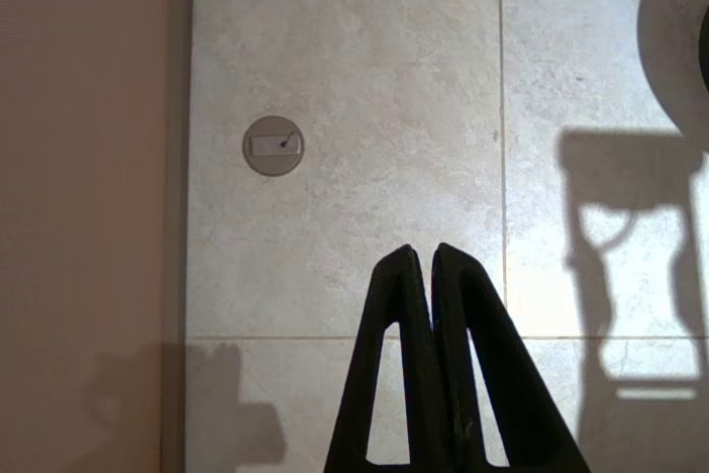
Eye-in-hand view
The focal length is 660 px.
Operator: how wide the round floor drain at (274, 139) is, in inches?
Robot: ~2.3 in
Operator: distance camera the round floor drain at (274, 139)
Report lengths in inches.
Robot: ~24.8 in
